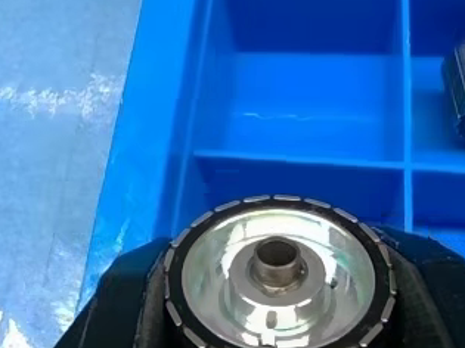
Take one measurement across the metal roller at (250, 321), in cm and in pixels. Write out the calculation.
Actual size ≈ 3.2 cm
Opposite edges: (170, 325), (389, 315)
Apparent size = √((389 - 170)² + (325 - 315)²) = 219 px
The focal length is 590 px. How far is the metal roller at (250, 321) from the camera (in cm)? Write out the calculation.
Distance = focal length × actual size / apparent size = 590 × 3.2 / 219 = 8.6 cm
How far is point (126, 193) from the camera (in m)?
0.117
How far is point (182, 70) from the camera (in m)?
0.130
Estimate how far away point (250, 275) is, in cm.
9.0
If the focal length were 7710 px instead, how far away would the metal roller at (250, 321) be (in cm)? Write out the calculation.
Distance = focal length × actual size / apparent size = 7710 × 3.2 / 219 = 112.7 cm
